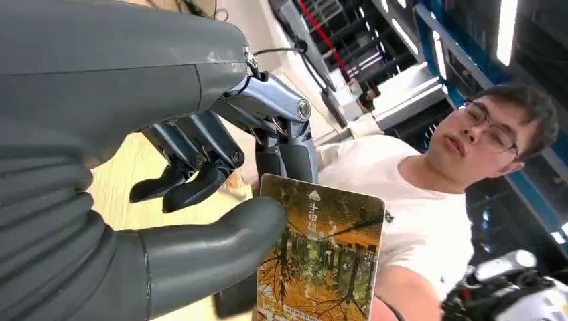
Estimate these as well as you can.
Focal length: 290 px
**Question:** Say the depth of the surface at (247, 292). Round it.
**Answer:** 44 cm

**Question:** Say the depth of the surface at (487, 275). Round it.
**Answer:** 145 cm

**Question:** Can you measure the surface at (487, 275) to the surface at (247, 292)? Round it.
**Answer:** 153 cm

